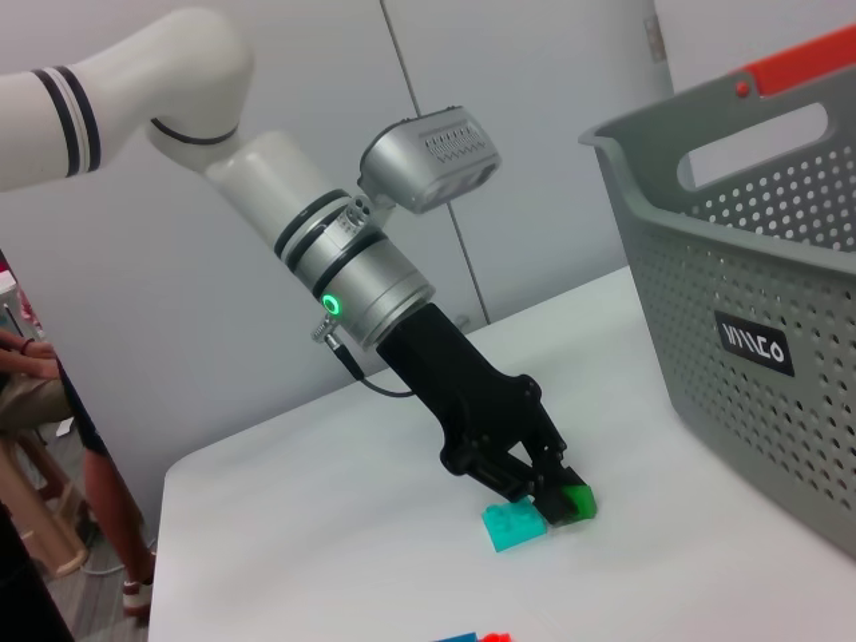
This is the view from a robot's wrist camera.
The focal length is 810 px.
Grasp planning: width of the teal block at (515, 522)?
3.1cm
